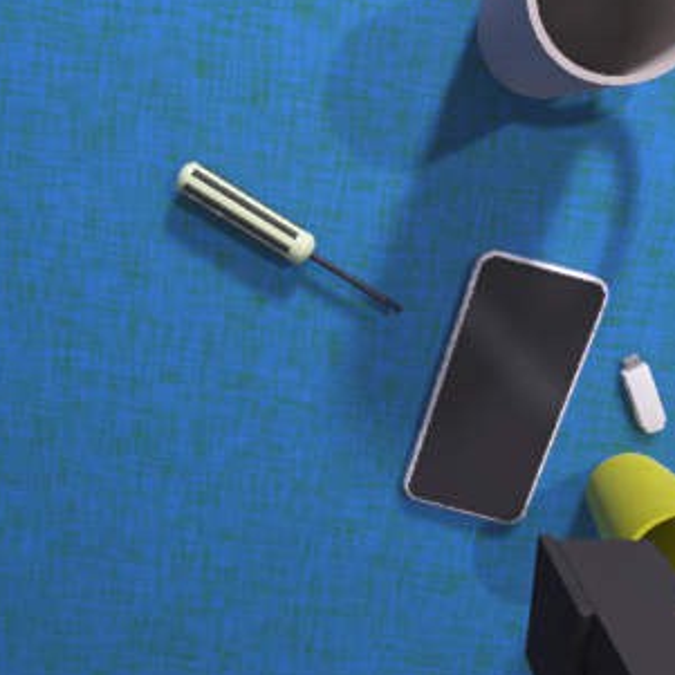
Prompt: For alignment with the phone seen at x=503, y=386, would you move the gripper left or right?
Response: Going by the photo, right.

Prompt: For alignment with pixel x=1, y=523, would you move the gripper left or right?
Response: Going by the photo, left.

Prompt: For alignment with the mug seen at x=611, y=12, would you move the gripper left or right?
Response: Going by the photo, right.

